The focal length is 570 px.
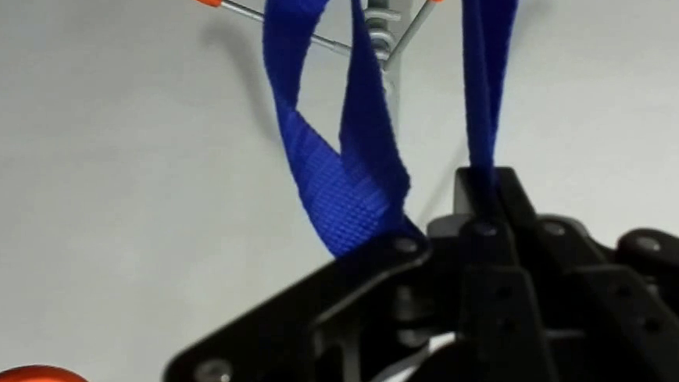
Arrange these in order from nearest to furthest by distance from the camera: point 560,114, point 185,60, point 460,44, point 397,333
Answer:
point 397,333 → point 560,114 → point 460,44 → point 185,60

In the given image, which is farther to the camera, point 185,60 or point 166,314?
point 185,60

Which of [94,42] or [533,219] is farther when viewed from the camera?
[94,42]

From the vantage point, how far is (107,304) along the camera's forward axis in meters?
0.807

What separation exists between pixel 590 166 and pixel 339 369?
702mm

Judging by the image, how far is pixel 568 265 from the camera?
0.114m

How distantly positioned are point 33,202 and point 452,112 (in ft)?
2.077

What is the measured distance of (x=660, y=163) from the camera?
706 mm

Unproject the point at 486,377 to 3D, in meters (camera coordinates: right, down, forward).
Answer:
(0.020, 0.025, 0.077)

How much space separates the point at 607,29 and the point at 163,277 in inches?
28.16

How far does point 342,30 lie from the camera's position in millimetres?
757

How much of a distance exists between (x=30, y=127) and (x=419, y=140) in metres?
0.623

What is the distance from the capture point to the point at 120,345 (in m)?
0.781

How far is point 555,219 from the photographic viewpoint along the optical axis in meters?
0.133

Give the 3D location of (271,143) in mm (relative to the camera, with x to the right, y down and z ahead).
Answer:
(-98, -70, 844)

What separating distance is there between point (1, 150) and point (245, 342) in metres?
1.002

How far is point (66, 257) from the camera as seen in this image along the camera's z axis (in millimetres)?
849

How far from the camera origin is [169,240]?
0.823m

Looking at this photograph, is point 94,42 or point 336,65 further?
point 94,42

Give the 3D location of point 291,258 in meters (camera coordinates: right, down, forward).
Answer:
(-0.062, 0.088, 0.772)

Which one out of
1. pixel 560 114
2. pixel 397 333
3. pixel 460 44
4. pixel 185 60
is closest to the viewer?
pixel 397 333

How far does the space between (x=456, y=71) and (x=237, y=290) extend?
0.434m

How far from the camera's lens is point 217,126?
87.7cm
